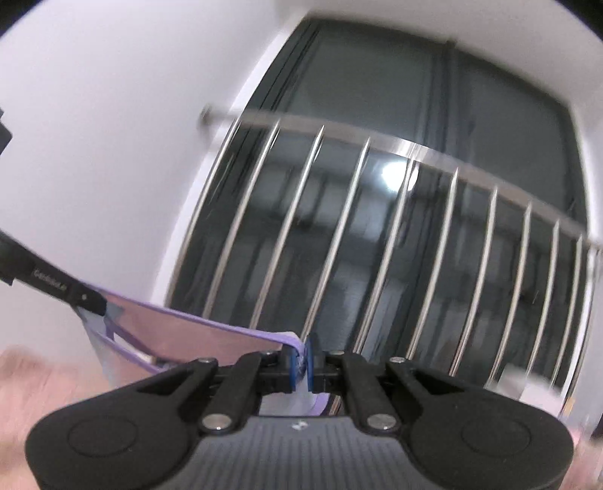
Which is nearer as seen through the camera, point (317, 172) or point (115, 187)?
point (115, 187)

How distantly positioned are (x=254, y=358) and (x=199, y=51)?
912 millimetres

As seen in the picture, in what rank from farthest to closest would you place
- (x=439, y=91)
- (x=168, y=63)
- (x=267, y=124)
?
(x=439, y=91) > (x=267, y=124) > (x=168, y=63)

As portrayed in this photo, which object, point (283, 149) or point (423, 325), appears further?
point (283, 149)

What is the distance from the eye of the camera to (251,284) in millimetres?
762

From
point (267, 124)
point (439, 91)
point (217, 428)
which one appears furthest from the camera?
point (439, 91)

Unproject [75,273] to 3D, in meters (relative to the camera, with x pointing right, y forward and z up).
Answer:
(-0.546, 0.518, -0.002)

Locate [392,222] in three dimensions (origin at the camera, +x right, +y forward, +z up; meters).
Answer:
(0.256, 0.760, 0.143)

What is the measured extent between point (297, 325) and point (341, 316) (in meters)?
0.120

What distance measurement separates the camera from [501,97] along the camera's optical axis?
2.689 ft

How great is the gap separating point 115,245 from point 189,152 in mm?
383

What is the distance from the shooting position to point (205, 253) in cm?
82.6

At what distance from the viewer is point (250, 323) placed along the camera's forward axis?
0.695m

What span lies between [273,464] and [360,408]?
26 millimetres

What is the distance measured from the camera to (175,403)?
0.061 metres

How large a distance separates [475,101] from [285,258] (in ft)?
3.312

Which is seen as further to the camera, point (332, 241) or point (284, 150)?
point (284, 150)

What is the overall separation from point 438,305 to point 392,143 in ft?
1.538

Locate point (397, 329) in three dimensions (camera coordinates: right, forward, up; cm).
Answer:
(26.3, 73.3, -15.7)

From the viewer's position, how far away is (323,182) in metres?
0.797

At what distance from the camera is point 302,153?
0.804 m

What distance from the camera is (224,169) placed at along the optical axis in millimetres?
851

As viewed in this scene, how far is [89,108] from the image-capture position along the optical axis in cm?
39.1
